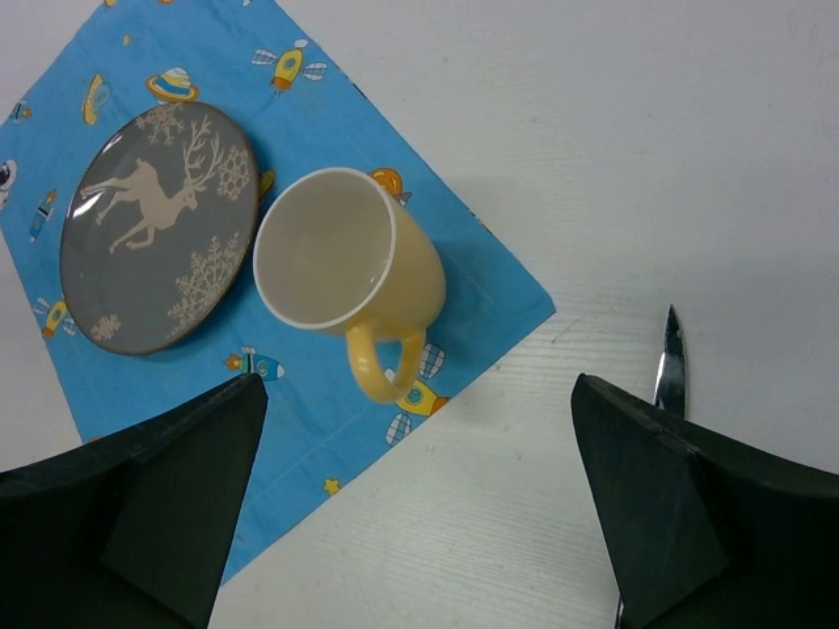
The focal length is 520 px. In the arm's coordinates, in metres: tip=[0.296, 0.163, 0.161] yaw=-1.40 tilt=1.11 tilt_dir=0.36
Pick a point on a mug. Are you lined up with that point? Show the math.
Mug: pixel (349, 262)
Going straight down, the gripper lands at: (525, 406)
Error right in the picture ≈ -0.086 m
Error up in the picture ≈ 0.081 m
Picture right, in the arm's axes = (cos(yaw), sin(yaw)) = (cos(-1.40), sin(-1.40)) = (0.170, -0.985)
Picture up, in the arm's axes = (-sin(yaw), cos(yaw)) = (0.985, 0.170)
Move = error right × picture right + error up × picture up = -0.086 × (0.170, -0.985) + 0.081 × (0.985, 0.170) = (0.065, 0.098) m
New position = tip + move = (0.296, 0.163) + (0.065, 0.098) = (0.361, 0.261) m
Distance to move = √(0.065² + 0.098²) = 0.118 m
Lined up (within 0.02 m)? 0.118 ≥ 0.02, so no
